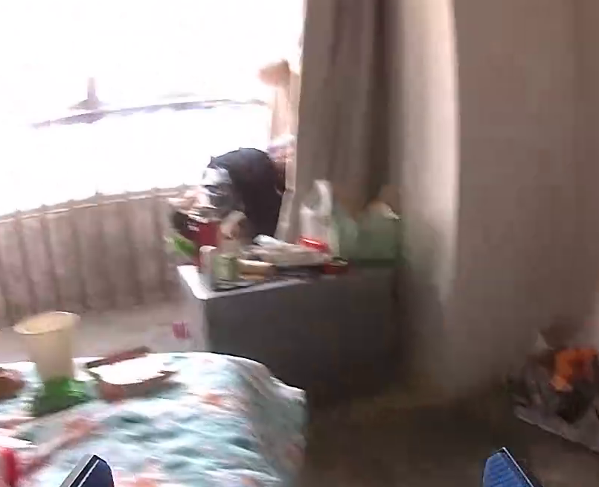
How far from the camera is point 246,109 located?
2.41 metres

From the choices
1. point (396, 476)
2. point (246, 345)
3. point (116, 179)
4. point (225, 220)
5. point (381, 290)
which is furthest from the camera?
point (116, 179)

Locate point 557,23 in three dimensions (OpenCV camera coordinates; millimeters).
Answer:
(841, -780, 1228)

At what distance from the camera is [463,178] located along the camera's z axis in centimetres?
119.5

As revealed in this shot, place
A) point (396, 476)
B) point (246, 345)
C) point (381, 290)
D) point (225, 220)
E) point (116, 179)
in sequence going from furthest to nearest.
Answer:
1. point (116, 179)
2. point (225, 220)
3. point (381, 290)
4. point (246, 345)
5. point (396, 476)

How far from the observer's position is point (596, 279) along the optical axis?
134.4 cm

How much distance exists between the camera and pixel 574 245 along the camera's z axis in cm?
141.7

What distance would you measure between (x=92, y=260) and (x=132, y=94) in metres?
0.93

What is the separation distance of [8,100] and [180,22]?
102.1 centimetres

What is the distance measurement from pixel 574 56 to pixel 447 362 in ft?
3.74

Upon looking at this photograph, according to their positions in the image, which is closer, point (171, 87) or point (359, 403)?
point (359, 403)

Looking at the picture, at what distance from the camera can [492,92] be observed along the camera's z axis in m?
1.18

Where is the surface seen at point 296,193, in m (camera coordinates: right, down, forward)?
(-0.009, -0.159, 1.461)

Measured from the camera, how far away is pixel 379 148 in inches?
59.02

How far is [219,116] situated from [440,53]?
1452mm

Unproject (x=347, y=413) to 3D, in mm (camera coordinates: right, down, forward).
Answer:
(146, 501, 1287)

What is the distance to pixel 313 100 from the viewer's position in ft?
4.62

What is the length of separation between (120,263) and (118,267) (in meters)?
0.02

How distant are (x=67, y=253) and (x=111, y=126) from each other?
70.8 cm

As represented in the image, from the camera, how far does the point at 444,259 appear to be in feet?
4.16

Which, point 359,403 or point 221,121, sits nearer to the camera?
point 359,403

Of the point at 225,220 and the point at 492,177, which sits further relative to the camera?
the point at 225,220

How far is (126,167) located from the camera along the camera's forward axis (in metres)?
2.26
